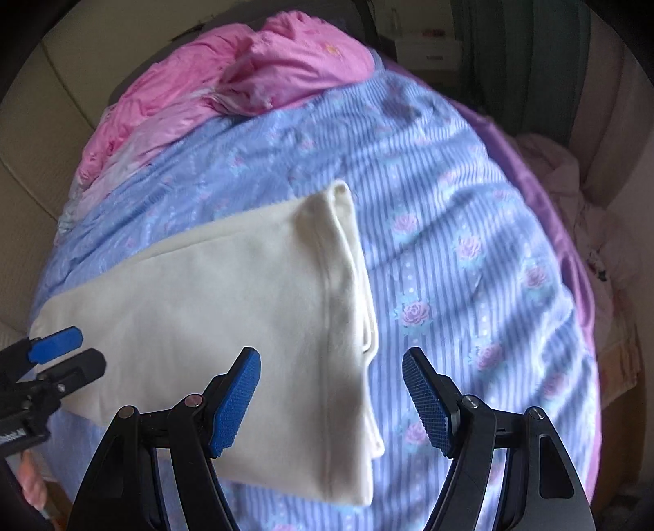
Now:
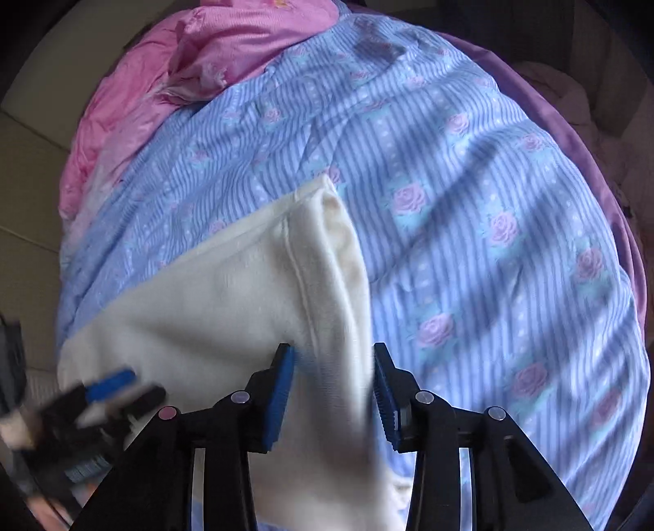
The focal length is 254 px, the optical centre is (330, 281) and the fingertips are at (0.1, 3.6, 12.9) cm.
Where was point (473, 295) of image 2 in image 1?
[446, 290]
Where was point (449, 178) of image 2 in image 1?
[435, 214]
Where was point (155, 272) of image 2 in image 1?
[169, 242]
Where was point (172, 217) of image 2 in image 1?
[202, 205]
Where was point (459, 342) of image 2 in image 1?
[434, 322]
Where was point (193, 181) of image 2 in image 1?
[228, 181]
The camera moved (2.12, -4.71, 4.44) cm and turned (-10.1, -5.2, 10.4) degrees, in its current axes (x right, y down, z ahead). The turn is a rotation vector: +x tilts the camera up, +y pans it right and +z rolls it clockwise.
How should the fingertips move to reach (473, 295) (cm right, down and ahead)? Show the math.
Match in image 1: (446, 290)
Lens distortion: large, but it has little effect on this depth
With the camera's turn undone = (446, 290) rotated by (10.1, 5.2, -10.4) degrees = (473, 220)
Shift in y = 220 - 295 = -75 px
Pixels from centre = 220 - 281 = -61 px
Depth = (focal length × move down - pixels from centre × move ahead) / shift = (254 × (-4.71) - (-61) × 4.44) / (-75) = (-1196.34 - (-270.84)) / (-75) = -925.5 / (-75) = 12.3 cm
Right of the camera ≈ 7.9 cm
Down from the camera ≈ 0.8 cm
Offset = (right, down, depth) - fingertips = (7.9, 0.8, 12.3) - (0.1, 3.6, 12.9) = (7.8, -2.8, -0.6) cm
Between the fingers? no
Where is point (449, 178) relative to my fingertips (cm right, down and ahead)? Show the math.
Match in image 1: (435, 214)
Lens distortion: large, but it has little effect on this depth
With the camera's turn undone = (435, 214) rotated by (10.1, 5.2, -10.4) degrees = (452, 136)
Shift in y = 136 - 178 = -42 px
Pixels from centre = 136 - 281 = -145 px
Depth = (focal length × move down - pixels from centre × move ahead) / shift = (254 × (-4.71) - (-145) × 4.44) / (-42) = (-1196.34 - (-643.8)) / (-42) = -552.54 / (-42) = 13.2 cm
Right of the camera ≈ 7.2 cm
Down from the camera ≈ -6.2 cm
Offset = (right, down, depth) - fingertips = (7.2, -6.2, 13.2) - (0.1, 3.6, 12.9) = (7.1, -9.8, 0.3) cm
Between the fingers? no
